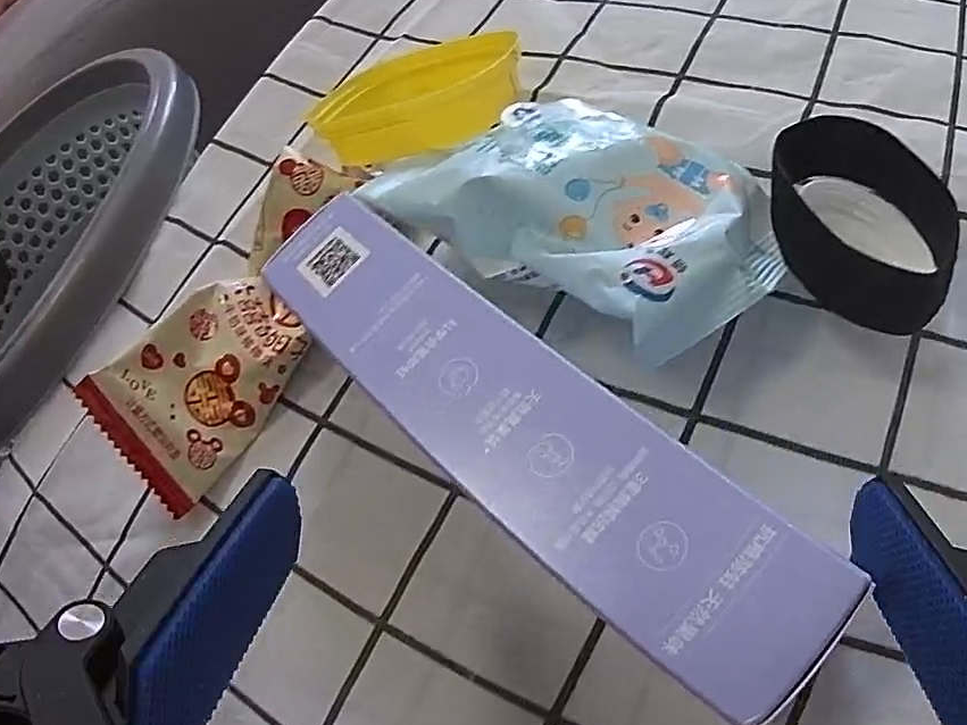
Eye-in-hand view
- Tell me how wide the box is. I need it in centimetres.
= 2.9
- I want to know how far the box is from the camera. I need it in centimetres.
= 9.6
